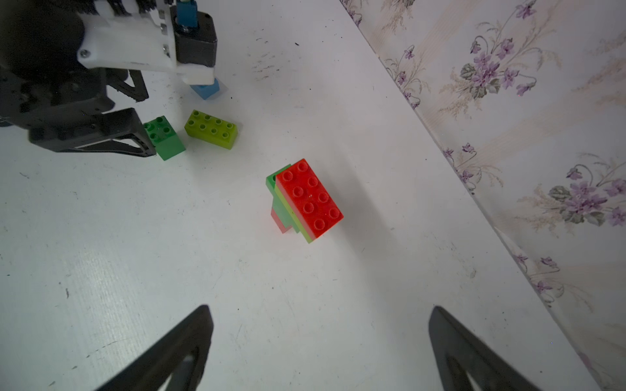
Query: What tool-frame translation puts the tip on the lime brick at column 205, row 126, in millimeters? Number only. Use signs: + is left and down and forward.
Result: 161, -28, 259
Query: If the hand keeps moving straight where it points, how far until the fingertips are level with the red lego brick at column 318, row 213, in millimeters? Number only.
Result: 105
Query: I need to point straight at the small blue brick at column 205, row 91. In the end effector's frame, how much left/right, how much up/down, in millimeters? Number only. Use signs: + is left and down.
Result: 176, -69
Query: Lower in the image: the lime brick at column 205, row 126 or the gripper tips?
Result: the gripper tips
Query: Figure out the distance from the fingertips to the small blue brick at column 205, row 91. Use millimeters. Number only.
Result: 364
